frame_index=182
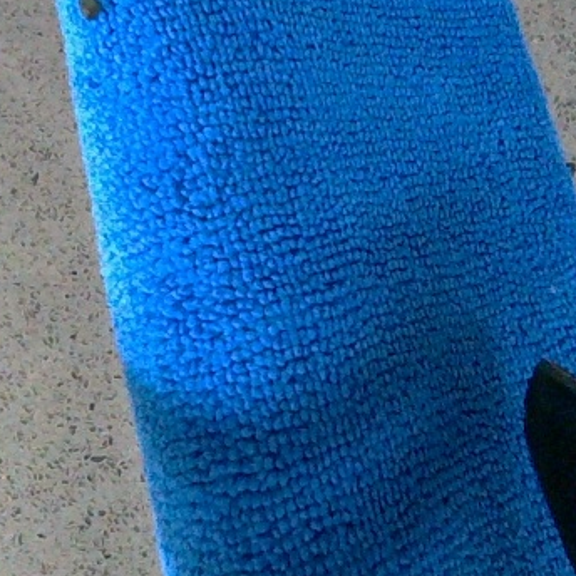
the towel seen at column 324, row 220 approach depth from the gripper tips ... 10 mm
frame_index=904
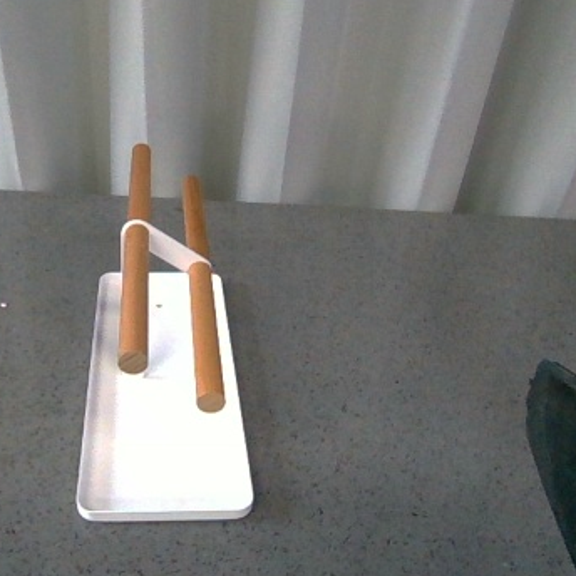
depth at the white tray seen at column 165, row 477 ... 411 mm
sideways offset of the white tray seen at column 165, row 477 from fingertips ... left: 24 mm
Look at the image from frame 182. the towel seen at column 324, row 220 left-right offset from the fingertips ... right: 11 mm
